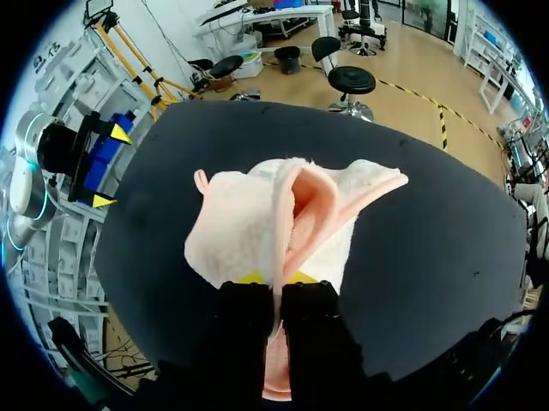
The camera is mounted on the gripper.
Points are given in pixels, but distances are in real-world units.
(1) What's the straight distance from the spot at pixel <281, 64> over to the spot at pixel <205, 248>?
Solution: 1909 millimetres
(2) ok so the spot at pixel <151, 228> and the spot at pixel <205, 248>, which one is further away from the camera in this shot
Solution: the spot at pixel <151, 228>
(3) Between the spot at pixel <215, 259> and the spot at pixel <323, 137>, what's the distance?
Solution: 255 millimetres
